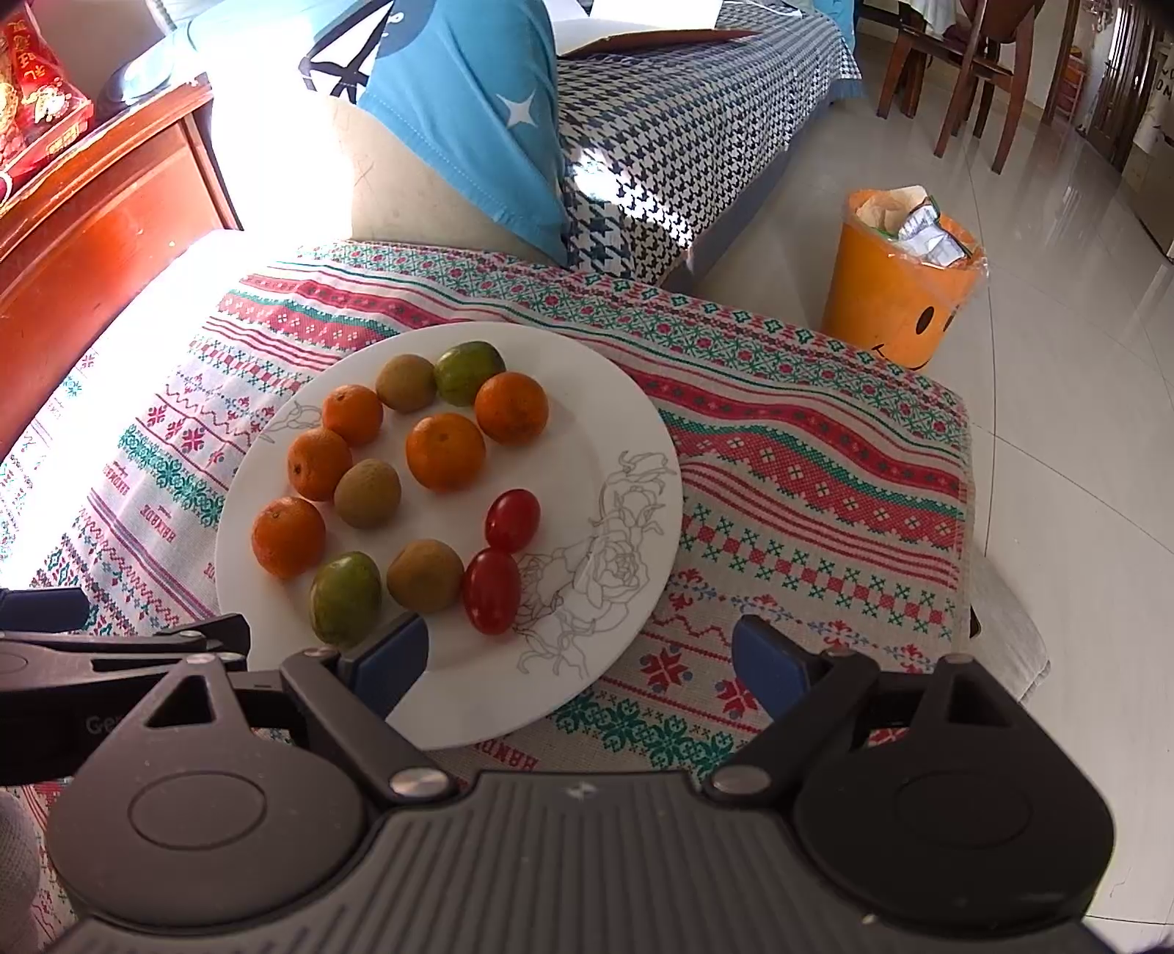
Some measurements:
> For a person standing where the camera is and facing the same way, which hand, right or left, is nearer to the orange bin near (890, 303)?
right
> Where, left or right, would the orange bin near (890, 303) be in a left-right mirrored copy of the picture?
left
